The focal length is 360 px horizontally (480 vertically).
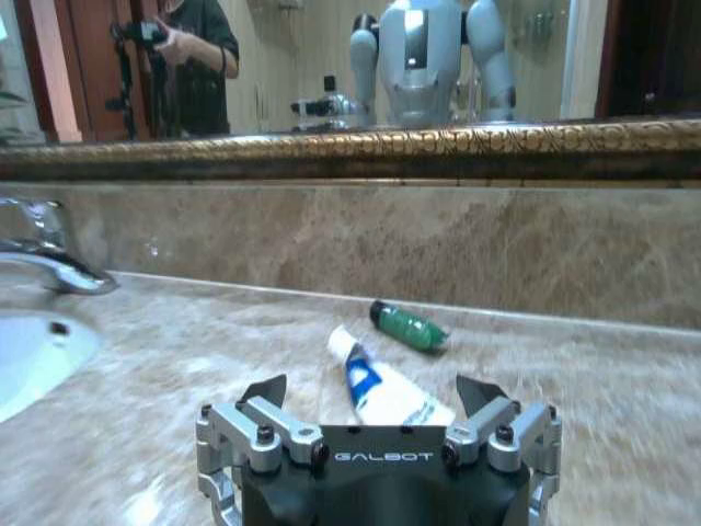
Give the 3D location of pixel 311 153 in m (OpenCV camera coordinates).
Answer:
(-0.060, -0.121, 0.490)

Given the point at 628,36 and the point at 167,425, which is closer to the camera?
the point at 167,425

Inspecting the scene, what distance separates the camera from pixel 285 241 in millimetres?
544

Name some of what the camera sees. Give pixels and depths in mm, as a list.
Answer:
- blue-and-white tube (378,390): 324 mm

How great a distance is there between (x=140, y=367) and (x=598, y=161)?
541 mm

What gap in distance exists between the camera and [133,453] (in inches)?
11.38

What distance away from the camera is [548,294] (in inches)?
17.51

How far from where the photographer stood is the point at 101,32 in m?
2.05

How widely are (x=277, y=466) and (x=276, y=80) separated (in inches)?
111.90

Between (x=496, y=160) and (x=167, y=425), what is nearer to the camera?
(x=167, y=425)

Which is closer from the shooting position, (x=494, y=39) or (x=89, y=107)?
(x=494, y=39)

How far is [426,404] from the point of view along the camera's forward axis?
0.959ft

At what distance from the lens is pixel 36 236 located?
561 millimetres

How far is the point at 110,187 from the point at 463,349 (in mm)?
632

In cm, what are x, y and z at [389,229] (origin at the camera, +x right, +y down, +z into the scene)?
(4.7, -4.3, 49.1)

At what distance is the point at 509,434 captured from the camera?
127mm

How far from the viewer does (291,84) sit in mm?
2882

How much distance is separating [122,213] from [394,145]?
50.4 centimetres
